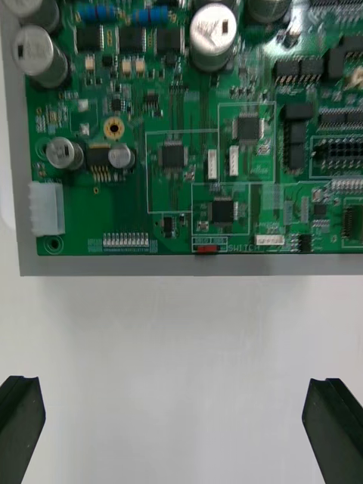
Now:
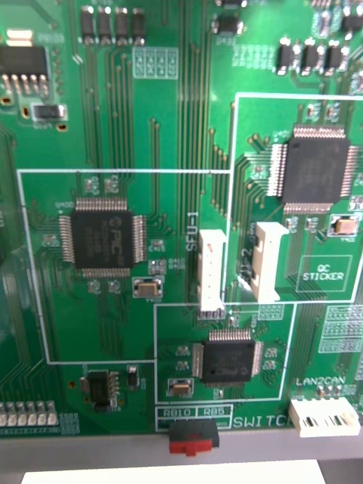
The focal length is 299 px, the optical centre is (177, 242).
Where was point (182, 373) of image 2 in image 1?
[203, 218]
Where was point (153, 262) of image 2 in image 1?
[191, 165]
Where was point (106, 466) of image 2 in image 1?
[168, 274]
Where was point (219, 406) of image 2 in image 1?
[221, 237]
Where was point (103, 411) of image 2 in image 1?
[168, 238]
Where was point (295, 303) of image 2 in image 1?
[249, 183]
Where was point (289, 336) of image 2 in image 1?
[248, 199]
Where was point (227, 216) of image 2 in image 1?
[218, 146]
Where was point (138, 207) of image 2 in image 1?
[185, 143]
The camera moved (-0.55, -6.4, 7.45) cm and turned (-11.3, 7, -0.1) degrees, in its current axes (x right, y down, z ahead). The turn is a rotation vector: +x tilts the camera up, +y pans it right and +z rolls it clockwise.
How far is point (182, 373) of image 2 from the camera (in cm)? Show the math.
Same point in image 1: (203, 218)
Lens distortion: small
Without the rotation = (203, 218) rotated by (11.3, -7, 0.1) degrees = (167, 157)
Disparity in y = 157 − 373 = -216 px
Pixels from centre = 157 − 242 = -85 px
Depth = (focal length × move down − pixels from centre × move ahead) ÷ disparity = (299 × (-6.4) − (-85) × 7.45) ÷ (-216) = (-1913.6 − (-633.25)) ÷ (-216) = -1280.35 ÷ (-216) = 5.9 cm
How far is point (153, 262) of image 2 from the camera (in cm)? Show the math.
Same point in image 1: (191, 165)
Lens distortion: small
Without the rotation = (191, 165) rotated by (11.3, -7, 0.1) degrees = (154, 98)
Disparity in y = 98 − 262 = -164 px
Pixels from centre = 98 − 242 = -144 px
Depth = (focal length × move down − pixels from centre × move ahead) ÷ disparity = (299 × (-6.4) − (-144) × 7.45) ÷ (-164) = (-1913.6 − (-1072.8)) ÷ (-164) = -840.8 ÷ (-164) = 5.1 cm
